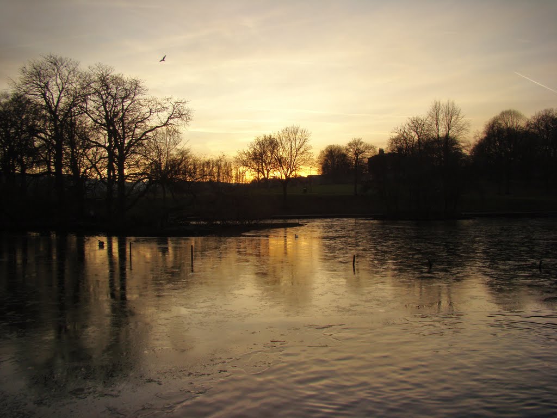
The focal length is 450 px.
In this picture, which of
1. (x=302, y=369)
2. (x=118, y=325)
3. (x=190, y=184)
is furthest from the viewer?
(x=190, y=184)

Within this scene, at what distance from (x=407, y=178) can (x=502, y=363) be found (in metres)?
54.9

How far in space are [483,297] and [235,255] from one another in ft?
46.1

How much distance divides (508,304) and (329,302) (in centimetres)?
548

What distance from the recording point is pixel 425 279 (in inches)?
703

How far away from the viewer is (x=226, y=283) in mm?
17516

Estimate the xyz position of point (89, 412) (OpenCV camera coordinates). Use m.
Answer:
(-3.11, 3.35, 7.44)

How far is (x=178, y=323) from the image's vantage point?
1223 cm

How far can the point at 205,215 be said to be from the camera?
45.9m

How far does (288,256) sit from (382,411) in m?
17.6

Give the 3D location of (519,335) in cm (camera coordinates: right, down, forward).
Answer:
(595, 313, 1117)

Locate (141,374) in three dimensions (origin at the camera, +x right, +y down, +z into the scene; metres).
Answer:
(-2.69, 3.25, 8.90)

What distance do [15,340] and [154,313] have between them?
3.58 meters

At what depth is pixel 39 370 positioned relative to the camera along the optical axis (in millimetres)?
9055

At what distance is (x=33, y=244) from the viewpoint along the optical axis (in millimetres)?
31844

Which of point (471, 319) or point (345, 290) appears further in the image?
point (345, 290)

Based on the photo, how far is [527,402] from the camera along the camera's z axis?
25.8 feet

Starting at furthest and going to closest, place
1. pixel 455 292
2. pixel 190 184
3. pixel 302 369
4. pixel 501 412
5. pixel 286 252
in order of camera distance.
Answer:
pixel 190 184, pixel 286 252, pixel 455 292, pixel 302 369, pixel 501 412

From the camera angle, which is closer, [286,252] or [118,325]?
[118,325]

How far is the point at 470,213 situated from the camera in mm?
63219

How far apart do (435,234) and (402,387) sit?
31.1 metres

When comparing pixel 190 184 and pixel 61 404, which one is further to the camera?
pixel 190 184

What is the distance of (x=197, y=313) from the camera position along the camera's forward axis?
522 inches
